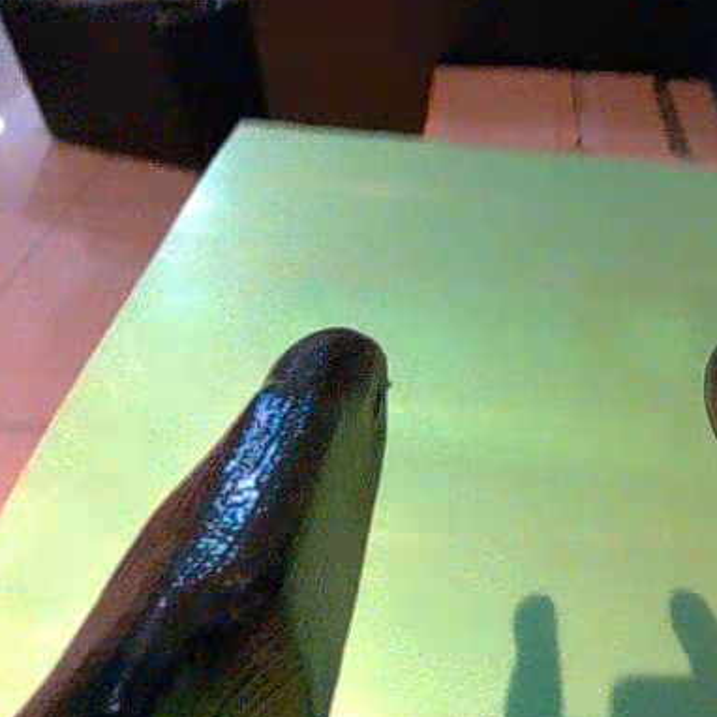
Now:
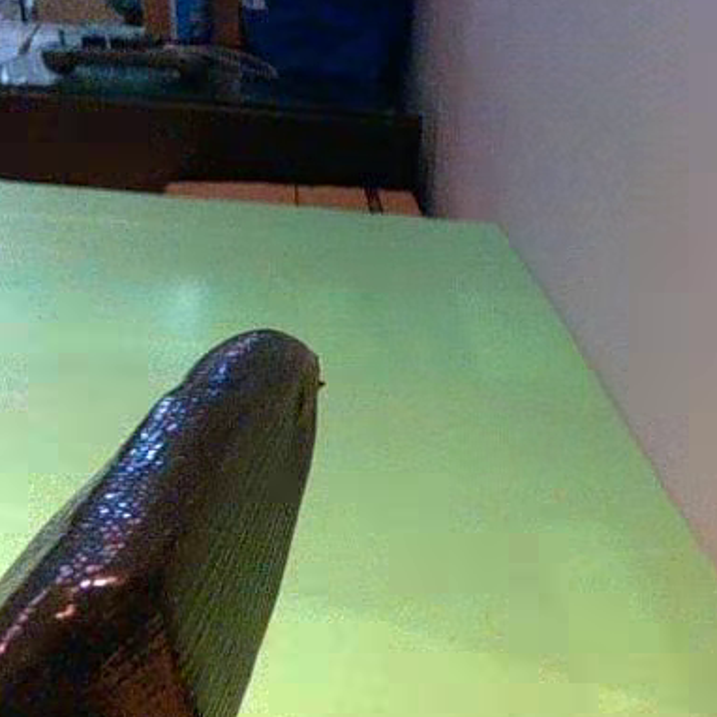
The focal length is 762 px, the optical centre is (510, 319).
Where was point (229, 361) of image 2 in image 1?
on the gripper
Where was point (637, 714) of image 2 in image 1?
out of view
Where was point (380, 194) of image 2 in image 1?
[670, 84]
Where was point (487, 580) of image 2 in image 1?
out of view
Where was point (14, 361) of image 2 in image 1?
hidden
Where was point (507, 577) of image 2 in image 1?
out of view
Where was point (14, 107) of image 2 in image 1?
out of view
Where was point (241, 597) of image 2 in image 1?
on the gripper
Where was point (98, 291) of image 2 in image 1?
[392, 317]
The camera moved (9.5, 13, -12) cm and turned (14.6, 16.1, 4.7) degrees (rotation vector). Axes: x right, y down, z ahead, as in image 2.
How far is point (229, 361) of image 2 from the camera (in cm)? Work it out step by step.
Same point in image 1: it moves with the camera, so can't triangulate
Depth ~ 8.6 cm
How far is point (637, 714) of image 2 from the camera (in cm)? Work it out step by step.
Same point in image 1: out of view, so can't triangulate
Depth ~ 28.1 cm
